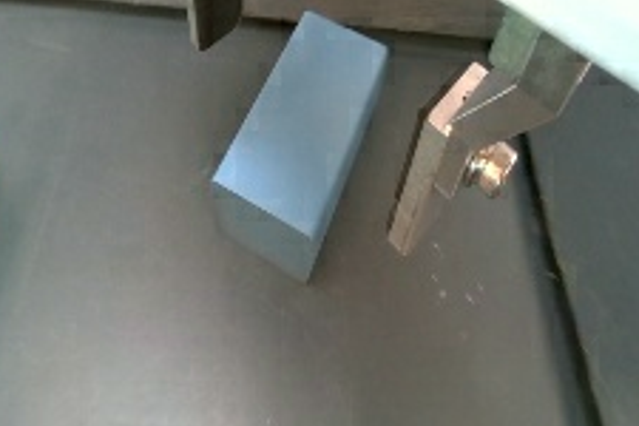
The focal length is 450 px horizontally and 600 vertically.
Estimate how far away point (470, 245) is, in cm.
22.0
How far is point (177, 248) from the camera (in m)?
0.214
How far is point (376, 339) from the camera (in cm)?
19.7
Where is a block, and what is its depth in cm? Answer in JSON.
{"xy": [276, 188], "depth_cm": 19.2}
